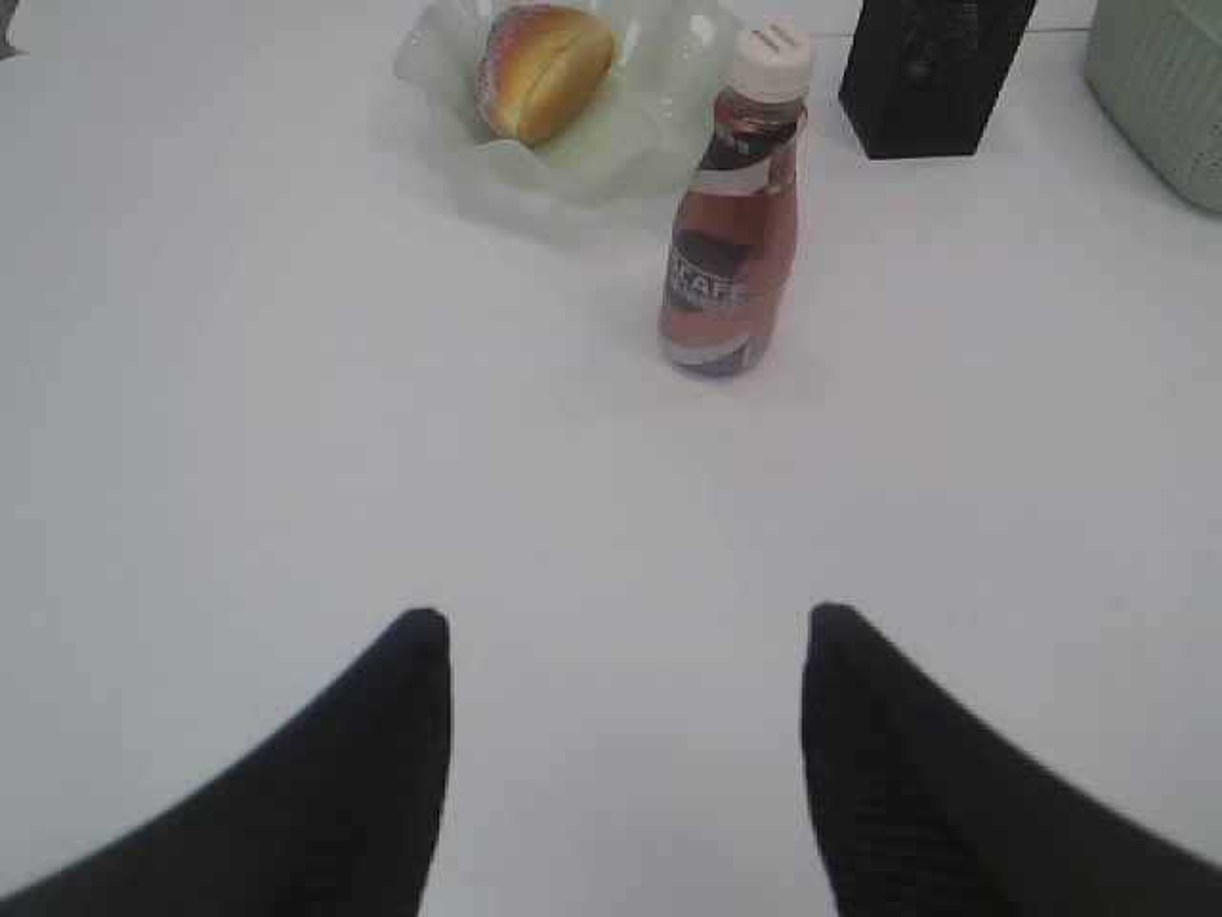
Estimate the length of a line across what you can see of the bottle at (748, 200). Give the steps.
Actual span ≈ 4.5 cm
Endpoints: (688, 192), (797, 208)
Span in the image = √((797 − 688)² + (208 − 192)²) = 110 px
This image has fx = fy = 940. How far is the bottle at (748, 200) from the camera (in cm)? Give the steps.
Depth = focal length × actual span ÷ span in the image = 940 × 4.5 ÷ 110 = 38.5 cm
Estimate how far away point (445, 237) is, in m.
0.492
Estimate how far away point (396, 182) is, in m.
0.517
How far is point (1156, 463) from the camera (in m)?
0.434
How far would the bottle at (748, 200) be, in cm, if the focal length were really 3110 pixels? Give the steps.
Depth = focal length × actual span ÷ span in the image = 3110 × 4.5 ÷ 110 = 127.2 cm
